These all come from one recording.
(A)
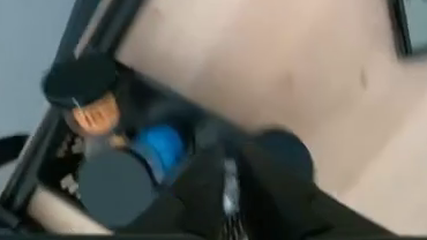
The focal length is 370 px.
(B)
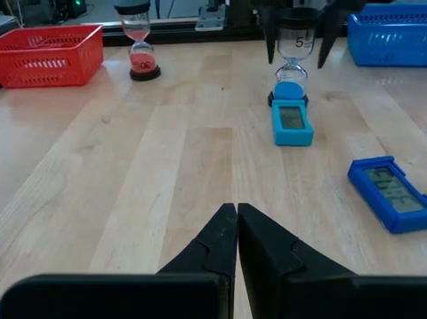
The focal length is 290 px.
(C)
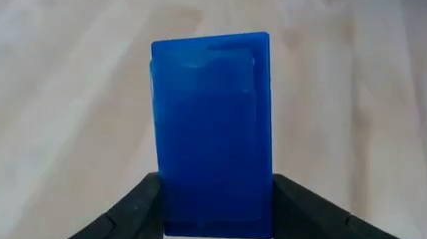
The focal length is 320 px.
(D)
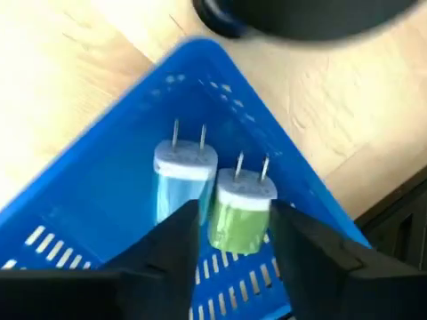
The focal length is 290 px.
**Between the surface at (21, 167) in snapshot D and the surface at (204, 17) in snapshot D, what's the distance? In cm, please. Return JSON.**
{"value_cm": 13.1}

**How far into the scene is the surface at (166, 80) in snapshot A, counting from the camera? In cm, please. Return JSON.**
{"value_cm": 28.9}

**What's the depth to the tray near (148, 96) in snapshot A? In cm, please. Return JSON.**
{"value_cm": 27.5}

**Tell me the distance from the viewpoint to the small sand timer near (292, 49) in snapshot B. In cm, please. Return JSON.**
{"value_cm": 29.7}

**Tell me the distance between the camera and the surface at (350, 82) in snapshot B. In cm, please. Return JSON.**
{"value_cm": 37.7}

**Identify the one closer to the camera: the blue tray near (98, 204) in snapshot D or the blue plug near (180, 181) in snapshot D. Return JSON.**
{"value": "blue plug"}

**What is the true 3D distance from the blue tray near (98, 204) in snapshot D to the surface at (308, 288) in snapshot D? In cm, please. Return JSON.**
{"value_cm": 13.4}

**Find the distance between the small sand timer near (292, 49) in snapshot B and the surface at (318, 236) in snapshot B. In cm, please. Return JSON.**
{"value_cm": 19.4}

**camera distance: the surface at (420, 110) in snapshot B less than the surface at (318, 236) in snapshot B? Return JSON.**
{"value": false}

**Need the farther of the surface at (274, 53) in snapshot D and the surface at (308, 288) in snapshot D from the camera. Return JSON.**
{"value": "surface at (274, 53) in snapshot D"}

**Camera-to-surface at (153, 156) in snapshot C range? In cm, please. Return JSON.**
{"value_cm": 21.1}

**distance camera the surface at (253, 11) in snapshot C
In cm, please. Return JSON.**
{"value_cm": 32.1}

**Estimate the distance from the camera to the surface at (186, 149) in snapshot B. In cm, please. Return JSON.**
{"value_cm": 28.4}

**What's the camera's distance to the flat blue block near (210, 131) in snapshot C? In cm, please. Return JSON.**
{"value_cm": 9.2}

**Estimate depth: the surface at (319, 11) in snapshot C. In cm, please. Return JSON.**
{"value_cm": 32.9}

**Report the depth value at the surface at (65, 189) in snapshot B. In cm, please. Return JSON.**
{"value_cm": 24.9}

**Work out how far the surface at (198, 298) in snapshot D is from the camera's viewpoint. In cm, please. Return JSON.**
{"value_cm": 16.4}

